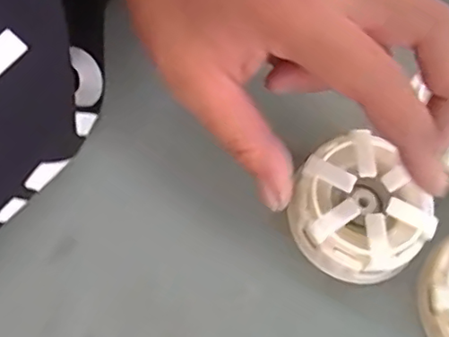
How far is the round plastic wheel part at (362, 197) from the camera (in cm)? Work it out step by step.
Opposite edges: (311, 154), (399, 272)
True size ≈ 6.5 cm
Size in the image = √((399 − 311)² + (272 − 154)²) = 147 px
Focal length ≈ 570 px
Distance = focal length × true size / size in the image = 570 × 6.5 / 147 = 25.2 cm
